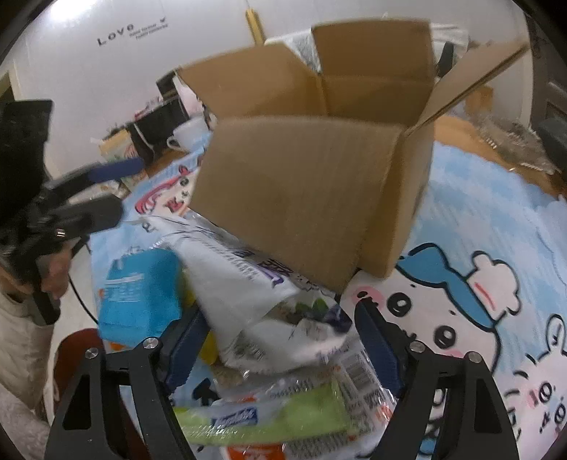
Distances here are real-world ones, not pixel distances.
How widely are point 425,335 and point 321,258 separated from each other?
4.04 inches

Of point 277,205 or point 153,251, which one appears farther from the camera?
point 153,251

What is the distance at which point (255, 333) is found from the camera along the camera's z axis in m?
0.096

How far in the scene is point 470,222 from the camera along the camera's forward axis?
0.163 m

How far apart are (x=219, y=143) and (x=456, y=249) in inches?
8.19

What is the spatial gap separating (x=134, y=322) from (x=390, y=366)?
0.463 ft

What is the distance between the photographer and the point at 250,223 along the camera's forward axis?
0.371 feet

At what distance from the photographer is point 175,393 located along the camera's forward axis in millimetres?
121

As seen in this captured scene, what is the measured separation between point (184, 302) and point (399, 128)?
0.500 feet

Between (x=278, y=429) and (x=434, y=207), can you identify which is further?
(x=434, y=207)

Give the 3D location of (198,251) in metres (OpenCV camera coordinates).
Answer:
(-0.037, 0.009, 0.092)

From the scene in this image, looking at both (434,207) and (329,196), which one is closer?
(329,196)

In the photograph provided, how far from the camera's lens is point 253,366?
0.106 metres

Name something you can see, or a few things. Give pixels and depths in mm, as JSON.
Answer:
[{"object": "white bag", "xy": [261, 285], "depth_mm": 92}, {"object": "green packet", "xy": [283, 415], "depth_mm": 87}]

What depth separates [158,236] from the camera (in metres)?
0.267

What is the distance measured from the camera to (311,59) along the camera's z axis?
55.91 inches

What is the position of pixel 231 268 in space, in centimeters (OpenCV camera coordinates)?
(-2.2, 1.6, 9.3)

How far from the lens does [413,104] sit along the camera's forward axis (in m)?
0.172
